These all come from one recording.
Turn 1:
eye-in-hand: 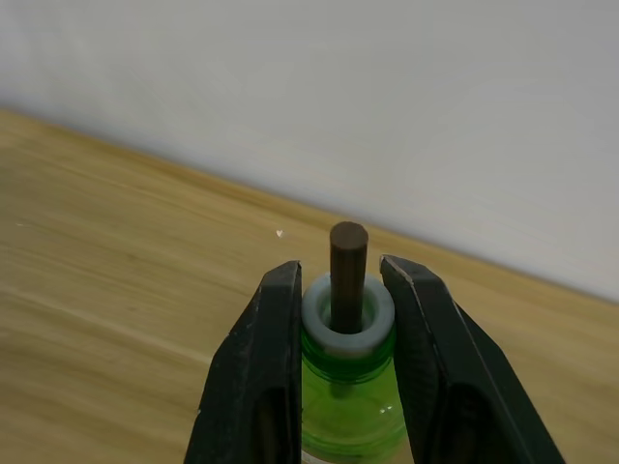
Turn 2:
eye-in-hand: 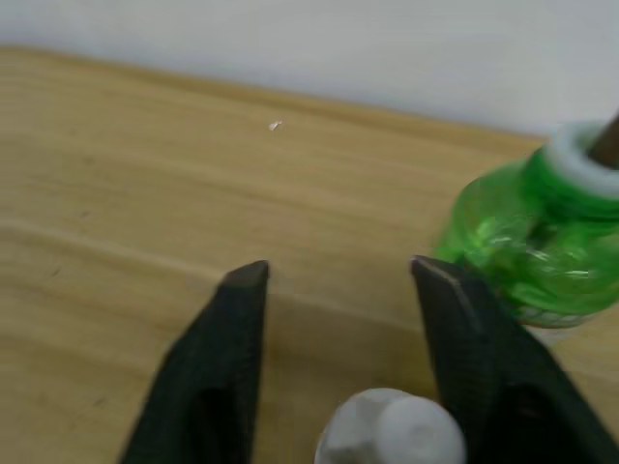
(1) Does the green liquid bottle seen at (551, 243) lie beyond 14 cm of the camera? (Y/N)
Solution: N
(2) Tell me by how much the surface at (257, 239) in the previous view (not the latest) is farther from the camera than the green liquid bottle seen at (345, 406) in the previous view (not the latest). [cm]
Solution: 14.8 cm
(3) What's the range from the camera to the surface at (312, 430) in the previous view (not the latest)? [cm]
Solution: 9.6 cm
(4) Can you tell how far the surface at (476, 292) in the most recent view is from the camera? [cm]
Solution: 7.3 cm
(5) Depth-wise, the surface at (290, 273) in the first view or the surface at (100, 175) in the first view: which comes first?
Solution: the surface at (290, 273) in the first view
